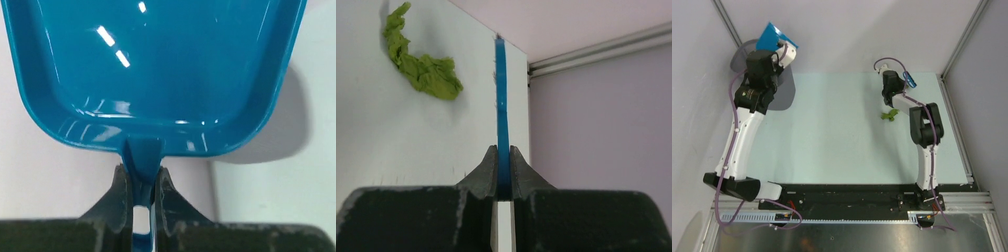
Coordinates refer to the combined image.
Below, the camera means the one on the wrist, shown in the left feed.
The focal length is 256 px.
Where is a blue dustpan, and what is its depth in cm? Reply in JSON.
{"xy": [153, 61], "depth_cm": 12.5}
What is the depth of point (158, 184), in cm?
11.3
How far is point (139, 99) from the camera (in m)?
0.133
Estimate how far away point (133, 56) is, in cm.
12.4
